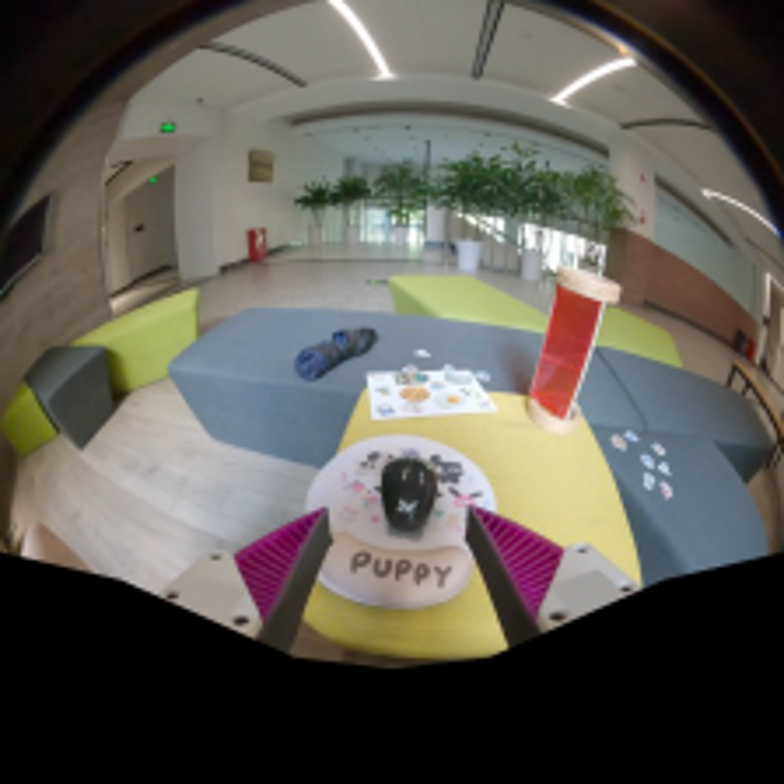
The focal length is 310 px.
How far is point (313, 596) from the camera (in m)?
0.24
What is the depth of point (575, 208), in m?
2.96
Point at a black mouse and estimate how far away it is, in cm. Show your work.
Position in the image: (411, 488)
Opposite edges: (383, 495), (435, 495)
Span in pixels = 435 - 383 = 52 px
Actual span: about 5.6 cm
Distance from the camera = focal length * actual span / span in pixels = 310 * 5.6 / 52 = 33.4 cm
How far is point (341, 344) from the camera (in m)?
0.70
